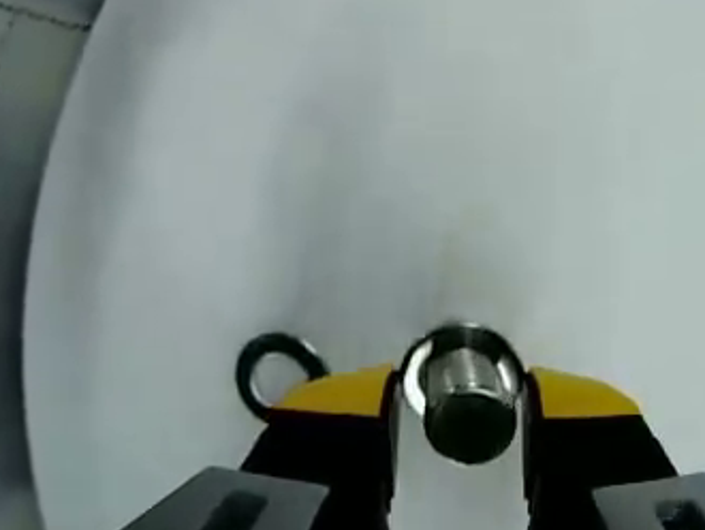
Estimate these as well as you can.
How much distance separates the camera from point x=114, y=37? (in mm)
182 millimeters.
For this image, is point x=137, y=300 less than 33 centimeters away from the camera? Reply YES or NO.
YES.
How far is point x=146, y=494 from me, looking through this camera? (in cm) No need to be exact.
17 centimeters.
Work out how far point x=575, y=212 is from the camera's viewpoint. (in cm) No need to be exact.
14 centimeters.
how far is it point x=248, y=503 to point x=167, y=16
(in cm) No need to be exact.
20 centimeters.
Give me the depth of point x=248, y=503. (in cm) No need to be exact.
6 centimeters.
